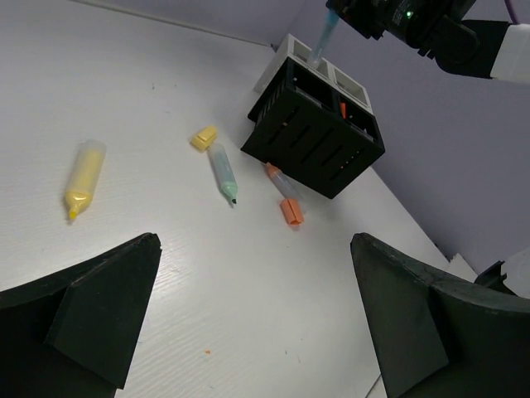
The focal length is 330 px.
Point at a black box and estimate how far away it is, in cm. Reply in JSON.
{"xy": [323, 148], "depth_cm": 50.9}
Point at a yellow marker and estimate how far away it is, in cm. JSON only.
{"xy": [91, 157], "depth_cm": 33.9}
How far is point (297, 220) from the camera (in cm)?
46.9
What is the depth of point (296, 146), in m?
0.509
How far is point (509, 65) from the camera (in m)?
0.351
